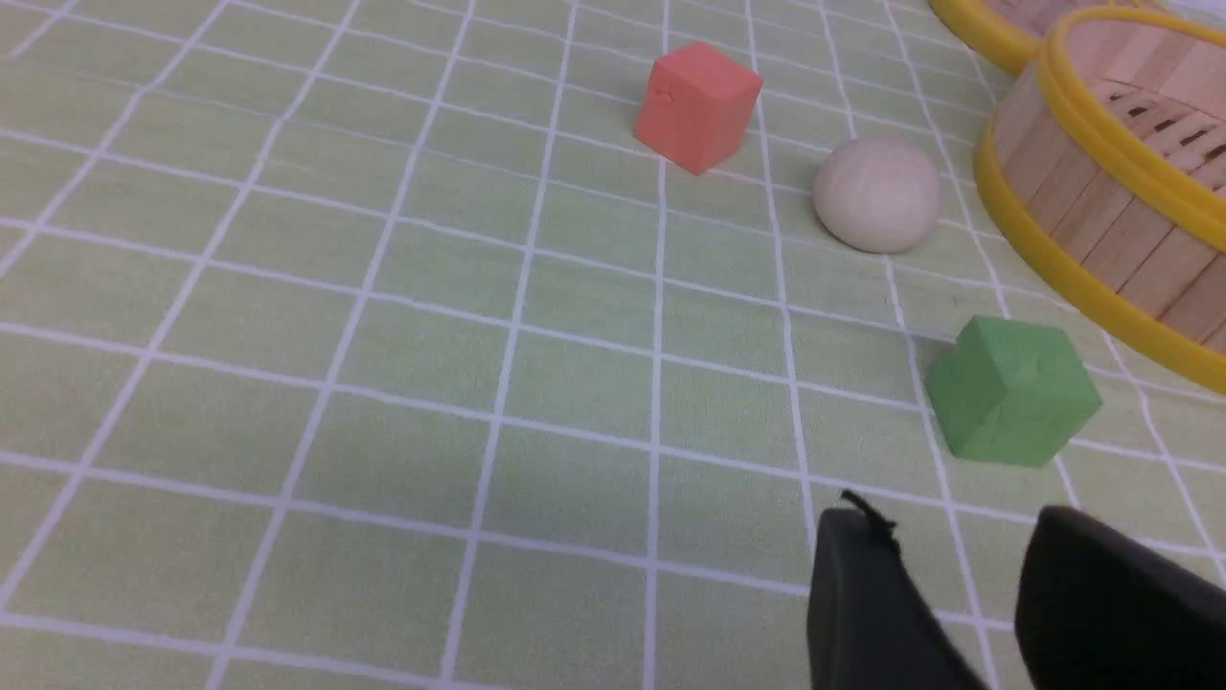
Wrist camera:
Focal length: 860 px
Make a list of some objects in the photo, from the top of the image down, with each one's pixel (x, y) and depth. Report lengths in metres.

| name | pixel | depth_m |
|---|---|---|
| red block | [696, 109] | 0.346 |
| wooden basket | [1103, 165] | 0.346 |
| white round object | [877, 195] | 0.346 |
| green block | [1009, 392] | 0.266 |

